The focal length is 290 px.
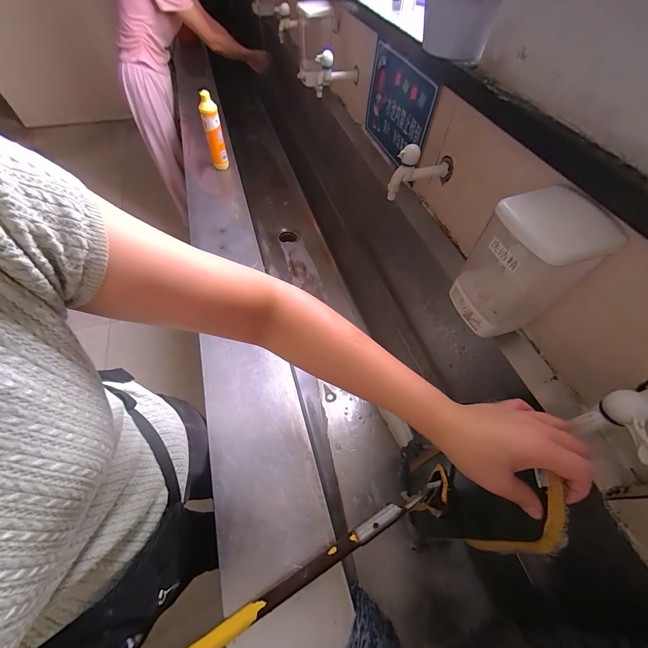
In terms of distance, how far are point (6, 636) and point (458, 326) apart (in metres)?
0.645

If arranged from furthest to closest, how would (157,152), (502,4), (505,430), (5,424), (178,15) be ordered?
(157,152) > (178,15) > (502,4) > (505,430) > (5,424)

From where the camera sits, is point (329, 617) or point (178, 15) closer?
point (329, 617)

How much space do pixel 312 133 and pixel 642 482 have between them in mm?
1443

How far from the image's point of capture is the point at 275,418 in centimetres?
62.0

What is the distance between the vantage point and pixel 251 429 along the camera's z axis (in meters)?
0.605

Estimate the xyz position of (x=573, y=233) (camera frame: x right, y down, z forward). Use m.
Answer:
(0.278, -0.101, 0.320)

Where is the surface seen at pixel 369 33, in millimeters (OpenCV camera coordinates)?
(112, -711, 702)

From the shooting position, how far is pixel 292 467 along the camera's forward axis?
0.565m

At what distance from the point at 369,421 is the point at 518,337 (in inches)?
18.80

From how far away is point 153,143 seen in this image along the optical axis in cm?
146.6

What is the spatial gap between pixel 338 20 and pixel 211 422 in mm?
1139

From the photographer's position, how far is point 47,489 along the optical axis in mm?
173

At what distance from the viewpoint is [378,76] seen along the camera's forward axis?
69.4cm

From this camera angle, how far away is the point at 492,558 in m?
0.613

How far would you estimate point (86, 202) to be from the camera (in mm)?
187

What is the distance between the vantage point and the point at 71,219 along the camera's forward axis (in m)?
0.174

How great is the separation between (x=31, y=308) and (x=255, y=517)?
0.510m

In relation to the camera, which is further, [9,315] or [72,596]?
[72,596]

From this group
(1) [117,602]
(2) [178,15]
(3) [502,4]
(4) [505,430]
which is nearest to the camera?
(4) [505,430]

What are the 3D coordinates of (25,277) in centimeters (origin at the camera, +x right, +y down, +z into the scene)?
(-16.5, -2.6, 15.9)

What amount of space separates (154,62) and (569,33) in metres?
1.570

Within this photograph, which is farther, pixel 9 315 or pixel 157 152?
pixel 157 152
